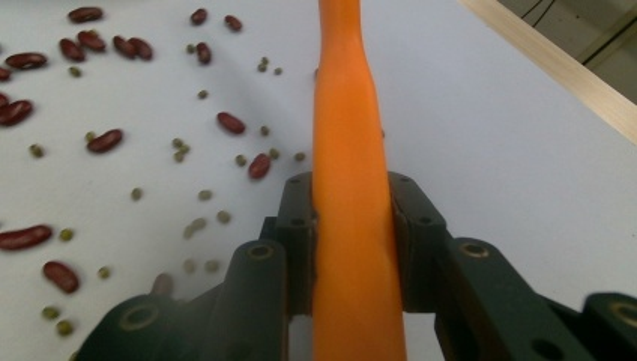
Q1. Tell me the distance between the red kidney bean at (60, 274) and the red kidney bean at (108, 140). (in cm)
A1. 6.1

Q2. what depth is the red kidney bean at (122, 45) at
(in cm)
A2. 17.5

